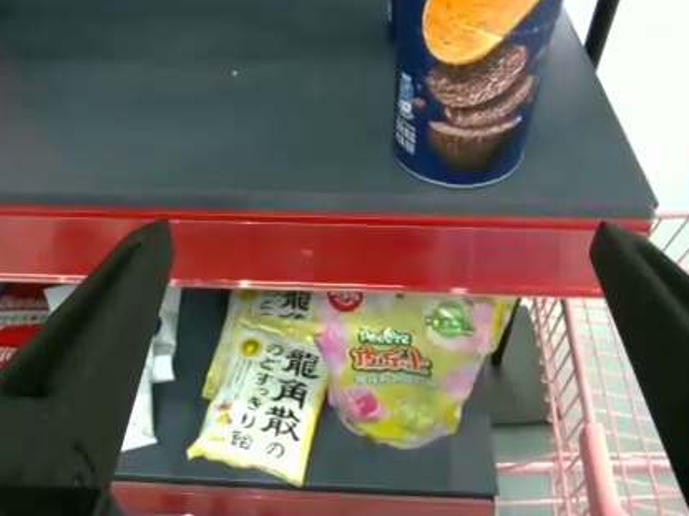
depth to the point at (472, 511):
568 mm
depth to the point at (339, 115):
307 mm
depth to the point at (472, 150):
245 mm
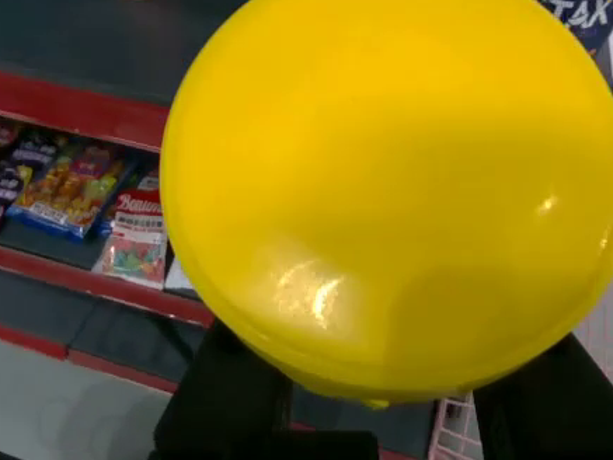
depth to the point at (80, 391):
1134 mm
depth to the point at (390, 418):
972 mm
depth to the point at (9, 305):
1180 mm
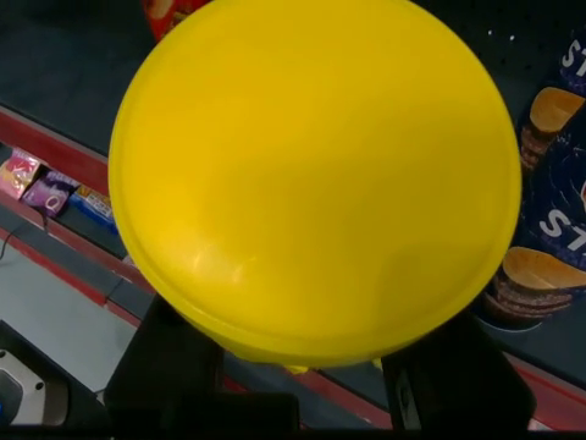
depth to the point at (93, 350):
1147 mm
depth to the point at (33, 204):
840 mm
depth to the point at (341, 395):
666 mm
